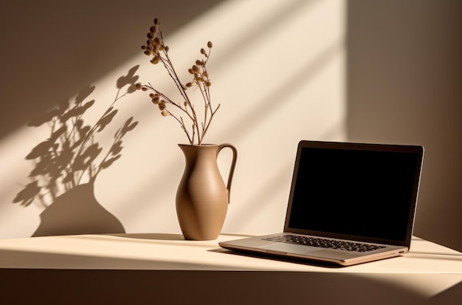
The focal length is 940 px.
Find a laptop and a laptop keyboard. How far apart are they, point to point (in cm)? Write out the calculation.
Laptop: at (345, 204), depth ≈ 198.9 cm
Laptop keyboard: at (325, 242), depth ≈ 190.8 cm
Gap across the image ≈ 9.0 cm
Depth gap = 198.9 - 190.8 = 8.1 cm
Straight-line distance = √(gap across the image² + depth gap²) = √(9.0² + 8.1²) = 12.1 cm
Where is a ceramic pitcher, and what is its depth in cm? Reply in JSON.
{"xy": [203, 192], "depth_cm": 201.4}
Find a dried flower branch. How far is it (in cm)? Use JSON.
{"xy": [195, 81], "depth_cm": 212.5}
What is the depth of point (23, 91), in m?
2.068
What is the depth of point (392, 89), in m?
2.222
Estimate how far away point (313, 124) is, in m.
2.219
